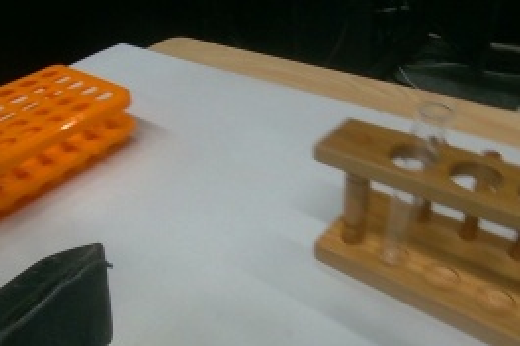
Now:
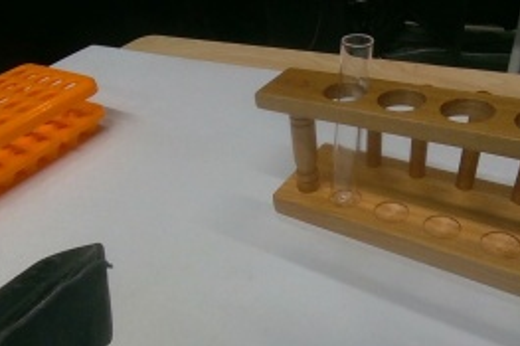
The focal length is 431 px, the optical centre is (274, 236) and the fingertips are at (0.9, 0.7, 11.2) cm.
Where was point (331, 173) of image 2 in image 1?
[380, 227]
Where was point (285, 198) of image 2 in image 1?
[328, 248]
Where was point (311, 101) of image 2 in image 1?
[375, 165]
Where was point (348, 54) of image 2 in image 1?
[424, 124]
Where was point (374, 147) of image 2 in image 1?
[425, 203]
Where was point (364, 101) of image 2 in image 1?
[435, 172]
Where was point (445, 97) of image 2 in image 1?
out of view
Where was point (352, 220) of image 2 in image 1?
[399, 282]
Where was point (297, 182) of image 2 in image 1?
[341, 232]
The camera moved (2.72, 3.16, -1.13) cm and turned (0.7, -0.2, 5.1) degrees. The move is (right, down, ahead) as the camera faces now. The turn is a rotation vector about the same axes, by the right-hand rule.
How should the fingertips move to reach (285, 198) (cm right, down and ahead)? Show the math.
Same point in image 1: (328, 248)
Lens distortion: small
Corrected for the turn = (328, 248) rotated by (-0.7, 0.2, -5.1) degrees = (331, 248)
Shift in y = 248 − 198 = 50 px
Pixels from centre = 248 − 236 = 12 px
Depth = (focal length × move down − pixels from centre × move ahead) / shift = (431 × 3.16 − 12 × (-1.13)) / 50 = (1361.96 − (-13.56)) / 50 = 1375.52 / 50 = 27.5 cm
Right of the camera = (x − centre x) × depth / focal length = (285 − 274) × 27.5 / 431 = 0.7 cm
Down from the camera = (y − centre y) × depth / focal length = (198 − 236) × 27.5 / 431 = -2.4 cm
Offset = (right, down, depth) − fingertips = (0.7, -2.4, 27.5) − (0.9, 0.7, 11.2) = (-0.2, -3.1, 16.3) cm
Between the fingers? no
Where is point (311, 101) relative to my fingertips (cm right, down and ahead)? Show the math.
Same point in image 1: (375, 165)
Lens distortion: small
Corrected for the turn = (375, 165) rotated by (-0.7, 0.2, -5.1) degrees = (370, 162)
Shift in y = 162 − 101 = 61 px
Pixels from centre = 162 − 236 = -74 px
Depth = (focal length × move down − pixels from centre × move ahead) / shift = (431 × 3.16 − (-74) × (-1.13)) / 61 = (1361.96 − 83.62) / 61 = 1278.34 / 61 = 21.0 cm
Right of the camera = (x − centre x) × depth / focal length = (311 − 274) × 21.0 / 431 = 1.8 cm
Down from the camera = (y − centre y) × depth / focal length = (101 − 236) × 21.0 / 431 = -6.6 cm
Offset = (right, down, depth) − fingertips = (1.8, -6.6, 21.0) − (0.9, 0.7, 11.2) = (0.9, -7.3, 9.8) cm
Between the fingers? no
